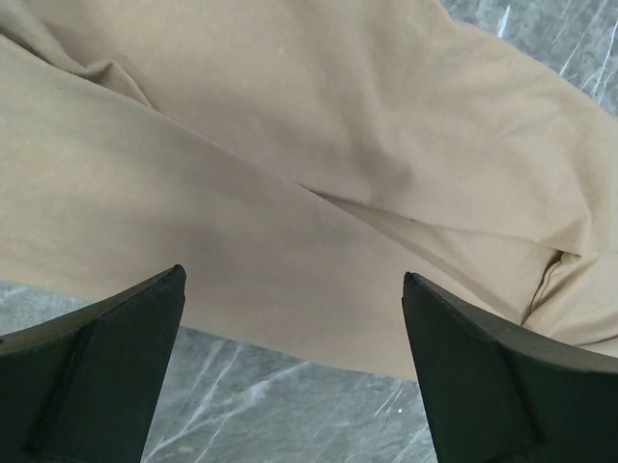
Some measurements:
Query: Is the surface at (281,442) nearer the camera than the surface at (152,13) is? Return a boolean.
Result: false
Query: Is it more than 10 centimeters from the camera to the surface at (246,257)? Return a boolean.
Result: true
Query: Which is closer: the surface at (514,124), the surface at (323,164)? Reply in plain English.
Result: That would be the surface at (323,164).
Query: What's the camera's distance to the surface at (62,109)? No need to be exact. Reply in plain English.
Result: It's roughly 16 centimeters from the lens.
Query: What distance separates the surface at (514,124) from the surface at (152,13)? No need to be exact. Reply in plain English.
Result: I'd say 23 centimeters.
